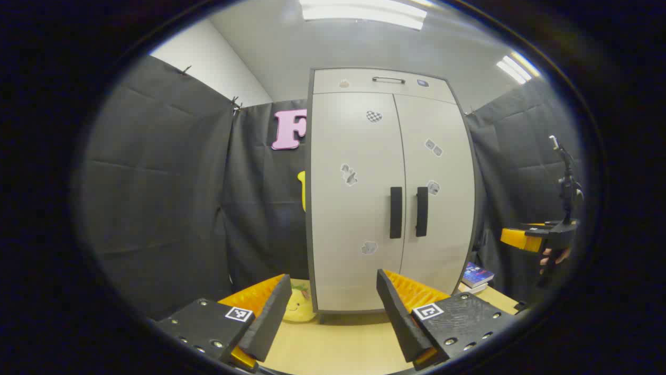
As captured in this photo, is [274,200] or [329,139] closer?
[329,139]

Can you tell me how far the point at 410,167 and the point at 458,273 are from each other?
0.48 m

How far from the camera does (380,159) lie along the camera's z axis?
1.512 feet

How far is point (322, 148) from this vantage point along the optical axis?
1.554ft

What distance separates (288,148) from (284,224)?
1.774 ft

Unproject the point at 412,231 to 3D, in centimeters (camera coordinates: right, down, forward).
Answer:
(23.0, 14.4, 43.8)

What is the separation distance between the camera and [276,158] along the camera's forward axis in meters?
1.02

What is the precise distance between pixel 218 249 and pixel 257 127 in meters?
0.96

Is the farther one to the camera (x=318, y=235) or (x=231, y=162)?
(x=231, y=162)

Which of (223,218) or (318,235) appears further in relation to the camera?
(223,218)

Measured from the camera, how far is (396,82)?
1.558ft

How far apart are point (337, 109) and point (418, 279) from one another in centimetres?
67.9

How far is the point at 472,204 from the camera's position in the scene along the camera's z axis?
1.358 feet

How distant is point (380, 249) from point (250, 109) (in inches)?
54.36

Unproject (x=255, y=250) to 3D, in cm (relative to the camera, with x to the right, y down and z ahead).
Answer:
(-50.2, 46.1, 94.2)

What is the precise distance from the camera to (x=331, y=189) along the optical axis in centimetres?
46.4

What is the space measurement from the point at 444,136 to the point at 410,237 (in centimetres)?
38.3

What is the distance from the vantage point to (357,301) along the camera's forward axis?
0.44 metres

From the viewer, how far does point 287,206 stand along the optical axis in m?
0.98

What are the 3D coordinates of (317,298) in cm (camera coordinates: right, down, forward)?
(-5.0, 41.7, 44.7)

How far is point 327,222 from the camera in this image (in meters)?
0.46
